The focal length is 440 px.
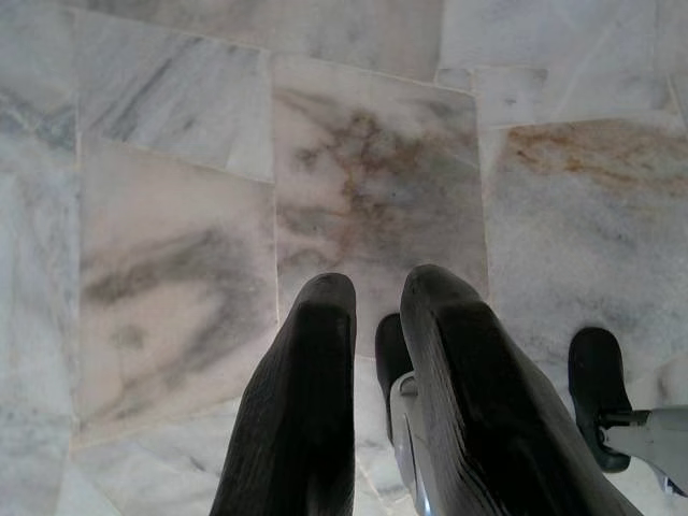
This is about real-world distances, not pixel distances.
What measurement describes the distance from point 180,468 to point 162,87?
2.002 feet

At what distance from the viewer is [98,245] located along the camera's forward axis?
2.305 ft

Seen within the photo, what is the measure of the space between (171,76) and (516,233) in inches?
23.98

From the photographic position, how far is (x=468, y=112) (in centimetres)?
68.2

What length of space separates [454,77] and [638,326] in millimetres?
471

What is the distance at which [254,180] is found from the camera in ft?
2.266

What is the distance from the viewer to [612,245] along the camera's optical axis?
2.154 feet

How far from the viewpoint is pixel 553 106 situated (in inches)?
26.68

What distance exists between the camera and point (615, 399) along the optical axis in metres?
0.584

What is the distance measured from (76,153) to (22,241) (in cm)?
17.1

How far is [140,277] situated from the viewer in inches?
27.29

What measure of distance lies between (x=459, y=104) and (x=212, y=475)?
2.280ft

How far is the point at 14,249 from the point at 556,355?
0.878m

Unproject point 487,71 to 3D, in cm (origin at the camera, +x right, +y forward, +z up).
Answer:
(22.3, 68.5, 29.5)

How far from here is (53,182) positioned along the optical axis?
2.353 feet

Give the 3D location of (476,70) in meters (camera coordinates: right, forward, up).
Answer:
(0.206, 0.686, 0.297)

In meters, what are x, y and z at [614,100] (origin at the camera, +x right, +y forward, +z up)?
(0.418, 0.675, 0.246)

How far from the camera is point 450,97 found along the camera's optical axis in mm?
685
